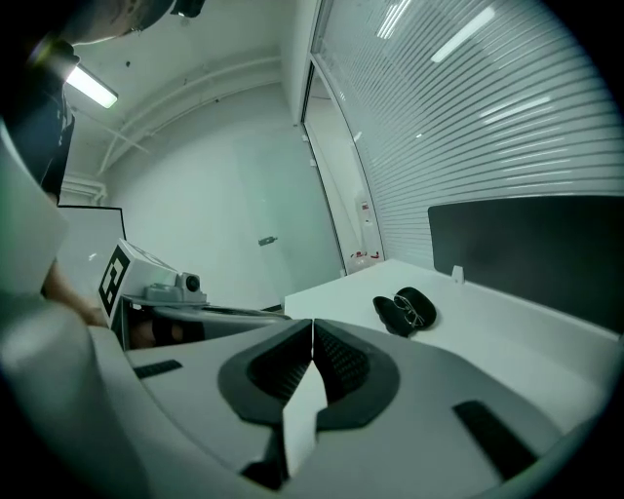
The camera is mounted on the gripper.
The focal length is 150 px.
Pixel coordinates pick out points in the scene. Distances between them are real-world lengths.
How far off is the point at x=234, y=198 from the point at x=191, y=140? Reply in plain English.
I'd say 1.19 metres.

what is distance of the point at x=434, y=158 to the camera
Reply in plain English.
About 0.33 metres from the camera.

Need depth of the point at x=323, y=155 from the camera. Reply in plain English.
That's 1.70 metres.

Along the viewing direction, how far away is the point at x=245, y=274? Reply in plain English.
Roughly 1.63 metres.

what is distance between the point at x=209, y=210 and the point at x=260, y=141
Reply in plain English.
Around 1.02 metres.

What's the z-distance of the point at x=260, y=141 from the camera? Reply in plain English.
Estimated at 1.46 metres.

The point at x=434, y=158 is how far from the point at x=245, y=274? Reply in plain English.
1.83 metres

